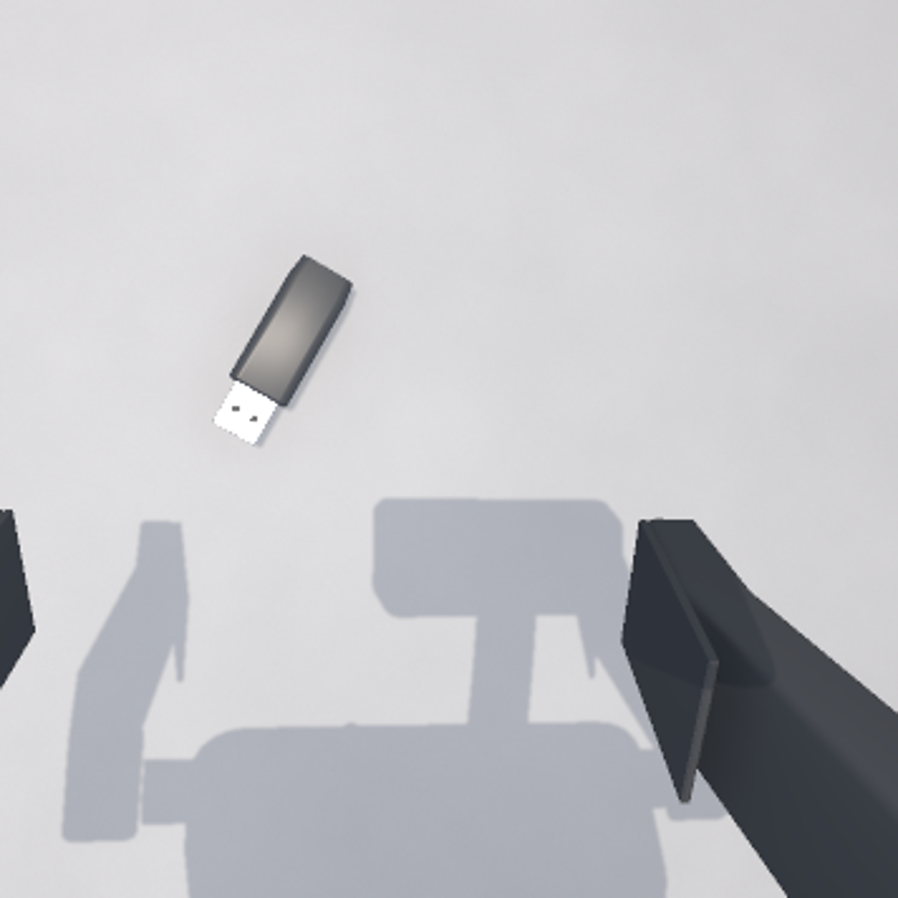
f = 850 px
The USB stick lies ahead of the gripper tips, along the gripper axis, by 9 cm.
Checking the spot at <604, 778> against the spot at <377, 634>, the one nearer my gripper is the spot at <377, 634>.
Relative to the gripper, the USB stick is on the left.
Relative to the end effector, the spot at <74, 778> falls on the left.
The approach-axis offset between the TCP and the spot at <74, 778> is 4 cm.
